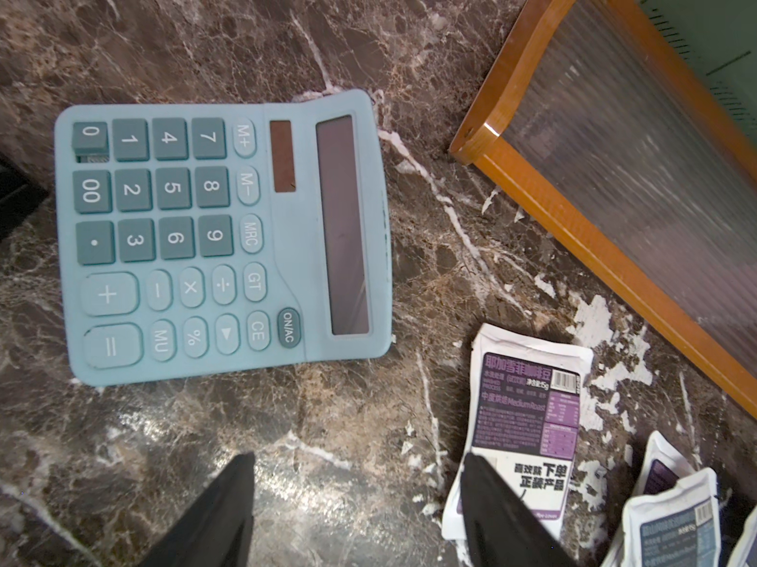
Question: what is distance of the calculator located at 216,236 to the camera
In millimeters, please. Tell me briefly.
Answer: The range from the camera to the calculator located at 216,236 is 148 millimeters.

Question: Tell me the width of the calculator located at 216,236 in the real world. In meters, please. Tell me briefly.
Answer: The breadth of the calculator located at 216,236 is about 0.143 meters.

